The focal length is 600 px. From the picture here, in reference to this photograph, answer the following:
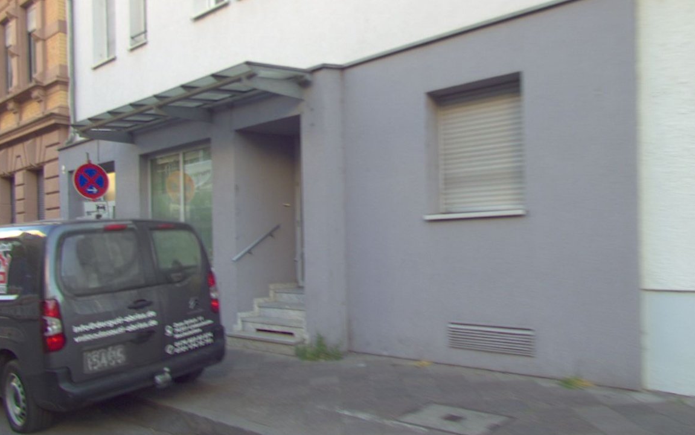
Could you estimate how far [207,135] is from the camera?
899 centimetres

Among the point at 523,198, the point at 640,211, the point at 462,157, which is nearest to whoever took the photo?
the point at 640,211

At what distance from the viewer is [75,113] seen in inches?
508

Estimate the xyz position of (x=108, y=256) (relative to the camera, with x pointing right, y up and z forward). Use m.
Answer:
(-2.04, -0.33, 5.20)

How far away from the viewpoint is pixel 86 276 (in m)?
4.99

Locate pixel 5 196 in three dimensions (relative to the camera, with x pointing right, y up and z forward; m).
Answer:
(-8.79, 0.50, 15.81)

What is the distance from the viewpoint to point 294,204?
9032 mm

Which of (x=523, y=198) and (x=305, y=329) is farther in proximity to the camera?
(x=305, y=329)

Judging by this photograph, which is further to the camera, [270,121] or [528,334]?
[270,121]

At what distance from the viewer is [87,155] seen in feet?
38.4

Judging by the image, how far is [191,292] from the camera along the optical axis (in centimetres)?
566

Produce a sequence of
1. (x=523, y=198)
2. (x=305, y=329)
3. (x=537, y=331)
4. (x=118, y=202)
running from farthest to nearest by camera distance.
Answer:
1. (x=118, y=202)
2. (x=305, y=329)
3. (x=523, y=198)
4. (x=537, y=331)

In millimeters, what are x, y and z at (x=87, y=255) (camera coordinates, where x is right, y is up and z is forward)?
(-2148, -310, 5055)

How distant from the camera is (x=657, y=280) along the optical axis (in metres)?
5.09

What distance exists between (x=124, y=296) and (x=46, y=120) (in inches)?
362

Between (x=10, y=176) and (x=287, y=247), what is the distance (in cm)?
967

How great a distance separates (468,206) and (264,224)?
3322mm

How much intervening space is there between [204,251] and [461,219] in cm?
277

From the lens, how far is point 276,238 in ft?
29.0

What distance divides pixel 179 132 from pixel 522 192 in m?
5.66

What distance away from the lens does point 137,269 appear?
5.33 m

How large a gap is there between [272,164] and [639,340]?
18.2 feet

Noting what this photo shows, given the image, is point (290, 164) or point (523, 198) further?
point (290, 164)
